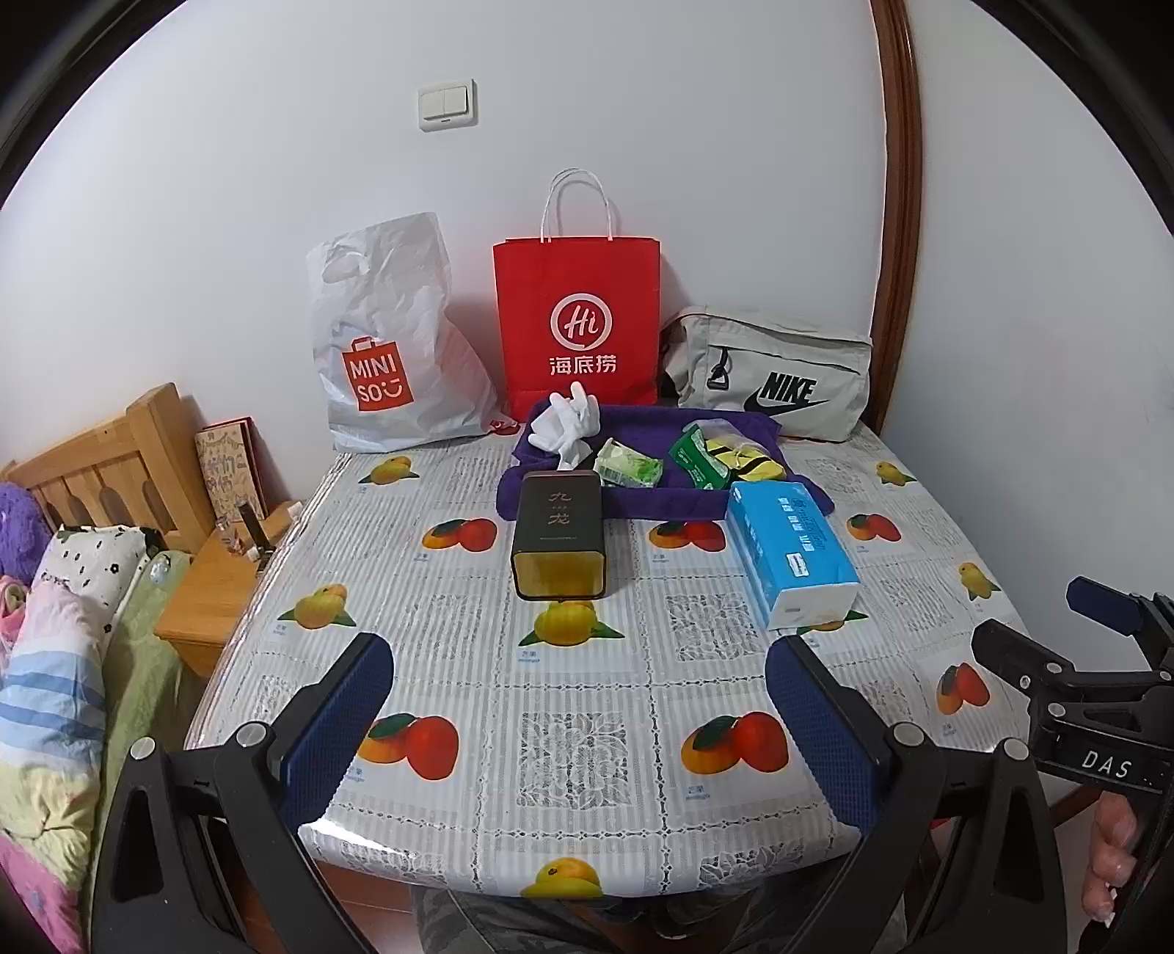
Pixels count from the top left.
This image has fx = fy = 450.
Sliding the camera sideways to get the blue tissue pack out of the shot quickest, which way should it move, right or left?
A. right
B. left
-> B. left
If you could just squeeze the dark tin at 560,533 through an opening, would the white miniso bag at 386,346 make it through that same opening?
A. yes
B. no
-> B. no
